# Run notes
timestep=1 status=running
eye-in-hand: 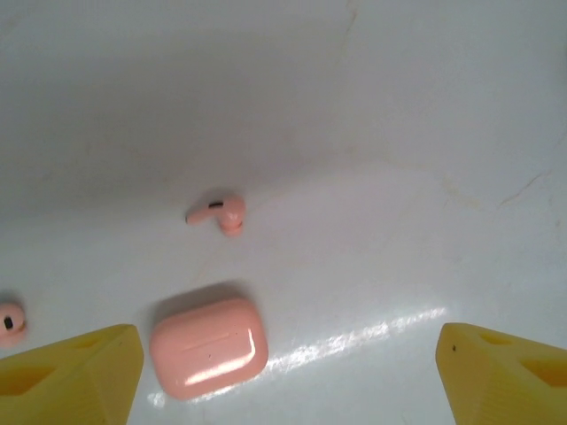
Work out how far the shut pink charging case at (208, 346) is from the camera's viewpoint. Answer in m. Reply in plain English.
The shut pink charging case at (208, 346) has a depth from the camera of 0.176 m.

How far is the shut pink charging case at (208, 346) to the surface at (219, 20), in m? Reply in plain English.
The distance separating the shut pink charging case at (208, 346) and the surface at (219, 20) is roughly 0.175 m.

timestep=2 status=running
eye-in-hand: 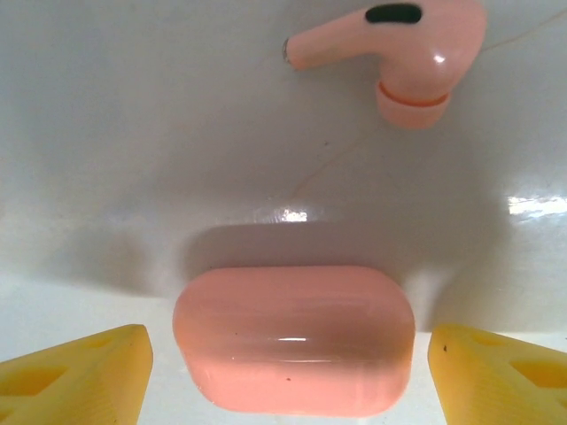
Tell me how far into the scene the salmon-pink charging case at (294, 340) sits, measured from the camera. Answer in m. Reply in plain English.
In this image, the depth of the salmon-pink charging case at (294, 340) is roughly 0.076 m.

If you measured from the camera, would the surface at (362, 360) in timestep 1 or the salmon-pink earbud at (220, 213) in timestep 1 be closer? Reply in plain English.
Looking at the surface at (362, 360) in timestep 1 and the salmon-pink earbud at (220, 213) in timestep 1, the camera sits closer to the salmon-pink earbud at (220, 213) in timestep 1.

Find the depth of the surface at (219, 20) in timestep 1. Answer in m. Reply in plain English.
From where the picture was taken, the surface at (219, 20) in timestep 1 is about 0.191 m away.

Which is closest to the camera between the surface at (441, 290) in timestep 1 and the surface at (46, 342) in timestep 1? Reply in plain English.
Measured from the camera, the closer of the surface at (441, 290) in timestep 1 and the surface at (46, 342) in timestep 1 is the surface at (46, 342) in timestep 1.

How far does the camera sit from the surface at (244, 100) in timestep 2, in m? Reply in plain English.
The distance between the lens and the surface at (244, 100) in timestep 2 is 0.075 m.

